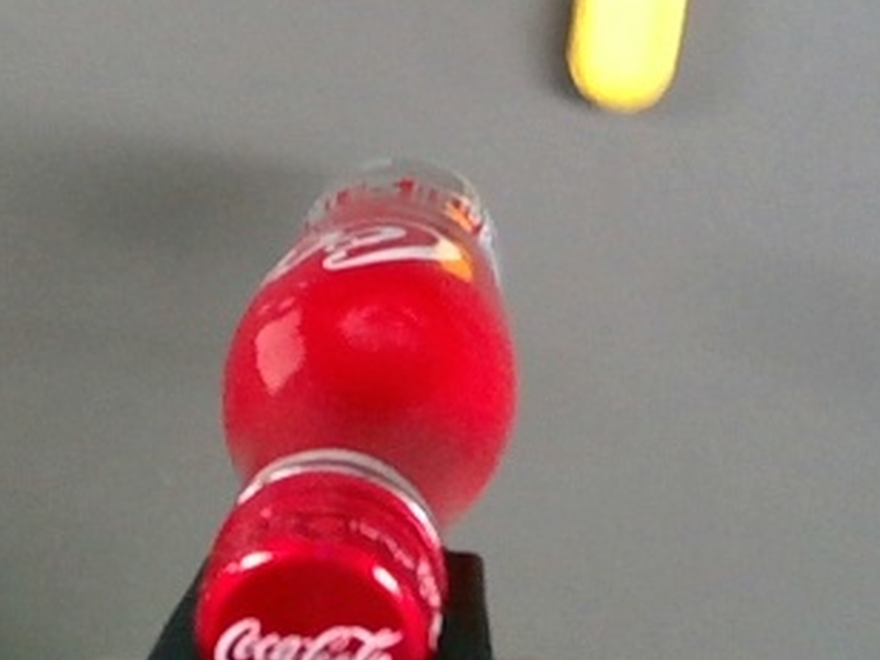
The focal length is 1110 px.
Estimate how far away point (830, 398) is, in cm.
55.7
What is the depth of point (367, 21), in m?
0.51
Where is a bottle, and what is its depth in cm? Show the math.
Position in the image: (370, 352)
Endpoints: (226, 435), (495, 466)
Apparent size = √((495 − 226)² + (466 − 435)²) = 271 px
Real size ≈ 4.3 cm
Distance from the camera = focal length × real size / apparent size = 1110 × 4.3 / 271 = 17.6 cm
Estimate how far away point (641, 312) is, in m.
0.55
